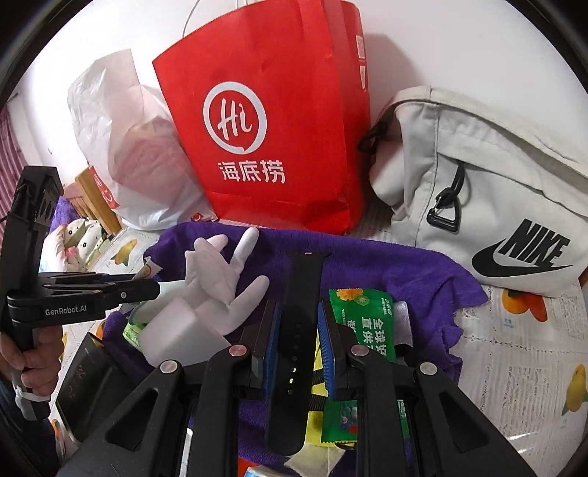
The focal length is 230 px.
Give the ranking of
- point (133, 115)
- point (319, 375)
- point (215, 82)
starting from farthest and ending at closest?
point (133, 115)
point (215, 82)
point (319, 375)

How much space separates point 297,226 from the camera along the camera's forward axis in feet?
0.902

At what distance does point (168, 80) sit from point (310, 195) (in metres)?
0.232

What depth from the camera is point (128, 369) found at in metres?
0.148

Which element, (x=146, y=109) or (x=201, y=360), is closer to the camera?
(x=201, y=360)

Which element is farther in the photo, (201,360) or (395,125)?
(395,125)

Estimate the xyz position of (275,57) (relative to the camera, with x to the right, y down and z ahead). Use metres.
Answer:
(-0.020, -0.161, 0.138)

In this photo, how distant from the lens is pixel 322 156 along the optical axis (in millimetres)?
198

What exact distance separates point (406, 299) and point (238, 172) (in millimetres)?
228

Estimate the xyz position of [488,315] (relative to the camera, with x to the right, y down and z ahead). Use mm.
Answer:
(199, 69, 168)

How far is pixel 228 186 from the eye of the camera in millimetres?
282

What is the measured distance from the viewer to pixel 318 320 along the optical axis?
107 millimetres

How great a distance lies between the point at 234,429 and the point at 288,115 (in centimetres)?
21.5

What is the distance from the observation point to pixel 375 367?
66 millimetres

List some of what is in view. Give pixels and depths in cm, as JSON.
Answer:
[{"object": "black watch strap", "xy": [298, 330], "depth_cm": 11.1}]

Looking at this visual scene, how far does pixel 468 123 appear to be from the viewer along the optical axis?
0.406 feet

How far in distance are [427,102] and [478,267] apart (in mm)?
161

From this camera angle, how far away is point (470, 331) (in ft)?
0.537
